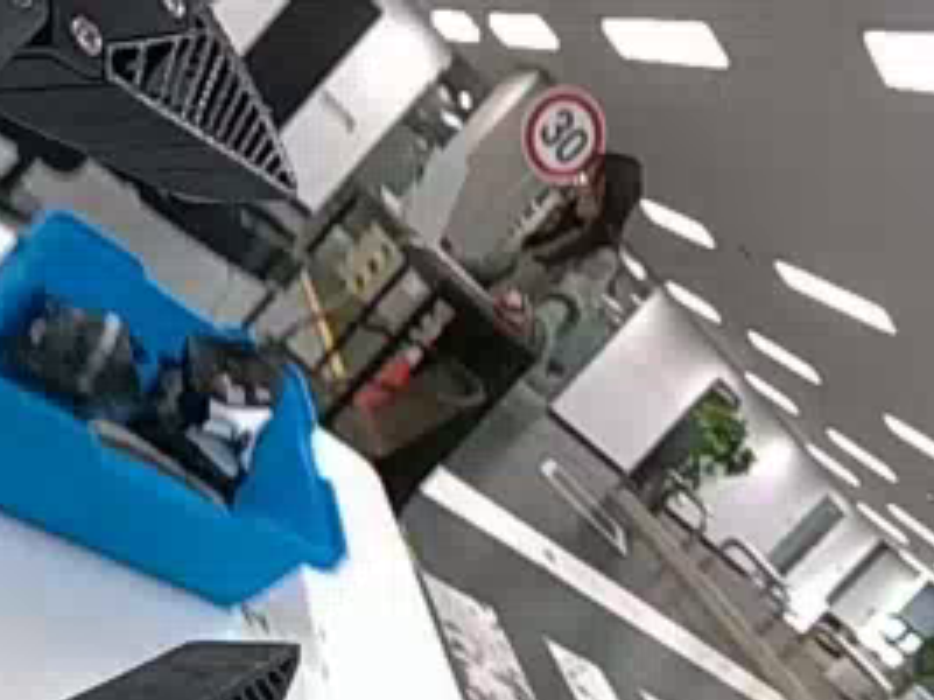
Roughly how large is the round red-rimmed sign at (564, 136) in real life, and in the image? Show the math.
True span ≈ 42.5 cm
Opposite edges: (564, 89), (564, 180)
Span in pixels = 180 - 89 = 91 px
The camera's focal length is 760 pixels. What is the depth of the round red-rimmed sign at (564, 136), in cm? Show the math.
Distance = focal length × true span / span in pixels = 760 × 42.5 / 91 = 354.9 cm
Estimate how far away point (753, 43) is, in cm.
356.1
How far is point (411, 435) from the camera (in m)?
2.133
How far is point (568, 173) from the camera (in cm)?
384.0
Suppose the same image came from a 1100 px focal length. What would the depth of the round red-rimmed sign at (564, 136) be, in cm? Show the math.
Distance = focal length × true span / span in pixels = 1100 × 42.5 / 91 = 513.7 cm
